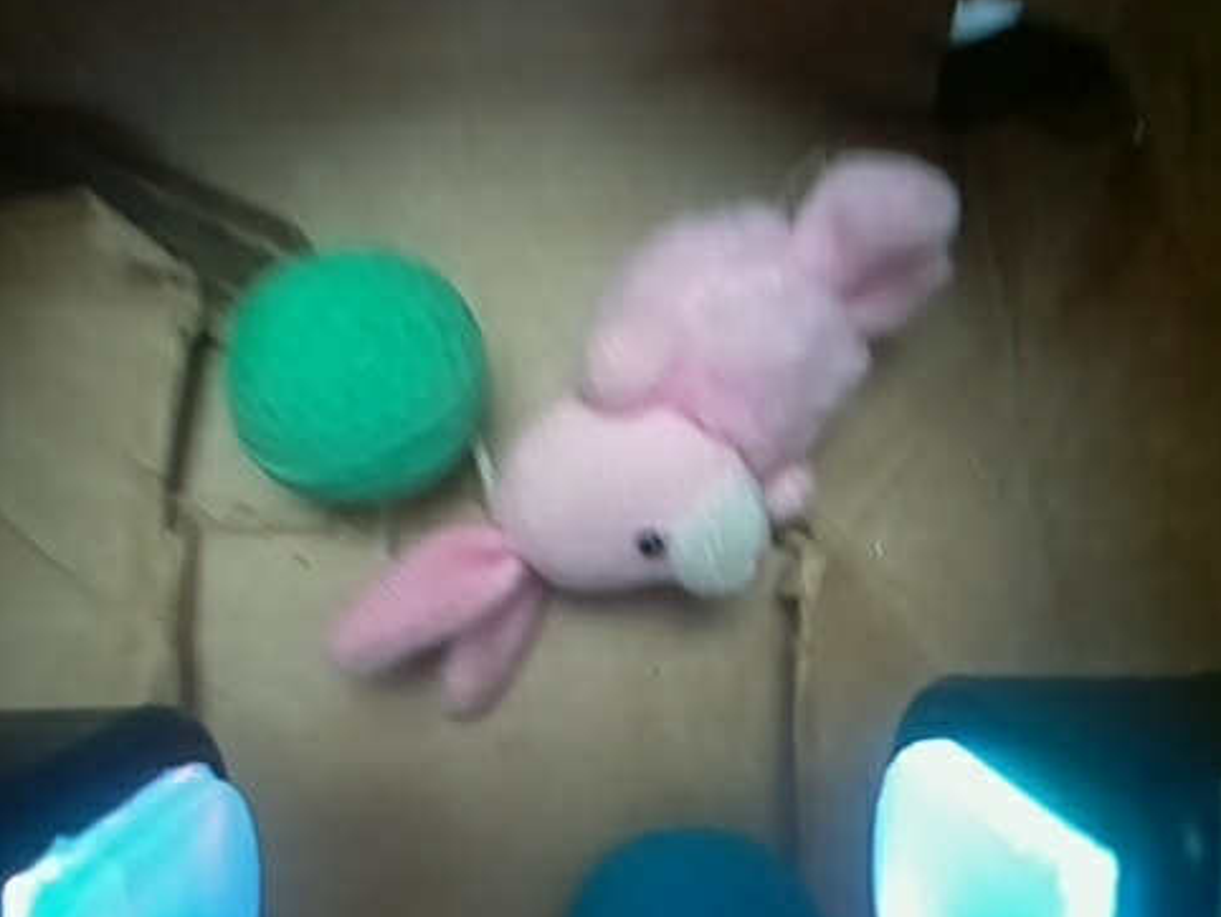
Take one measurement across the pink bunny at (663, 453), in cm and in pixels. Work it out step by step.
True span ≈ 10.7 cm
Edges: (453, 712), (904, 158)
Span in pixels = √((904 - 453)² + (712 - 158)²) = 714 px
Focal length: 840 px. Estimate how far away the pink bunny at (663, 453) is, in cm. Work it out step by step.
Distance from the camera = focal length × true span / span in pixels = 840 × 10.7 / 714 = 12.6 cm
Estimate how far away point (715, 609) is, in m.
0.147
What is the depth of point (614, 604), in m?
0.147
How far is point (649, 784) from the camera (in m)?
0.143
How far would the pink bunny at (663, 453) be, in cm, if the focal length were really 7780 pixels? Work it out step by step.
Distance from the camera = focal length × true span / span in pixels = 7780 × 10.7 / 714 = 116.6 cm
